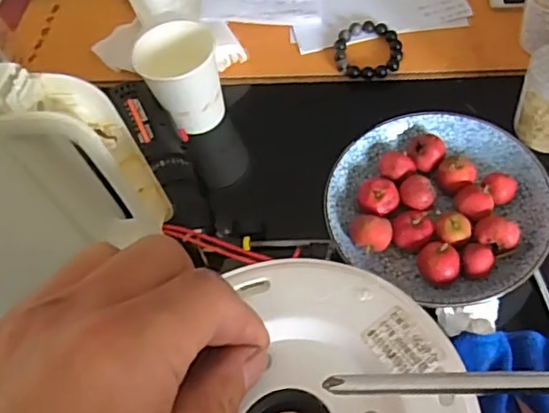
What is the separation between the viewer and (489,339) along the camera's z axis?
41.6cm

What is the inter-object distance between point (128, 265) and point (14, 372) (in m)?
0.05

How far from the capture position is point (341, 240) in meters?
0.47

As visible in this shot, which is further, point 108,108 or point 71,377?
point 108,108

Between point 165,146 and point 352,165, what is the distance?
15.9 centimetres

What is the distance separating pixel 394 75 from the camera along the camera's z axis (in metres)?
0.58

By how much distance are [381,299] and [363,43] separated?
16.31 inches

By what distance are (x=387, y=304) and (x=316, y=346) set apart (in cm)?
3.3

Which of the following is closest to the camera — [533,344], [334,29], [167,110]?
[533,344]

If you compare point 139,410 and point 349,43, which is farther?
point 349,43

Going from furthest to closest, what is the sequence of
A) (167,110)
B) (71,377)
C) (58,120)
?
(167,110), (58,120), (71,377)

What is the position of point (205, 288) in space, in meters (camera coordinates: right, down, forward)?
(-0.022, 0.026, 0.201)

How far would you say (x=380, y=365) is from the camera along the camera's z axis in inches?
8.93

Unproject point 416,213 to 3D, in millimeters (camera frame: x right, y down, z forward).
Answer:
(112, 6, 465)

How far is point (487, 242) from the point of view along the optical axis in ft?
1.45

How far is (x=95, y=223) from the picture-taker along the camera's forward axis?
1.374ft

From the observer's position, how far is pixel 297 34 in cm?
62.2

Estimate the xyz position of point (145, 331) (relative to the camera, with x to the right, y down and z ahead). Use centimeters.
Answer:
(-3.5, 3.4, 17.3)

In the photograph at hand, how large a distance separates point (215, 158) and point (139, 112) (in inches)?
3.57

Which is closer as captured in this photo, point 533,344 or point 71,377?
point 71,377

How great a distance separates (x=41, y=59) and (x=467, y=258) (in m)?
0.50

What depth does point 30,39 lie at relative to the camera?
0.69 meters

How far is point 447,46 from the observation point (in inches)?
23.02
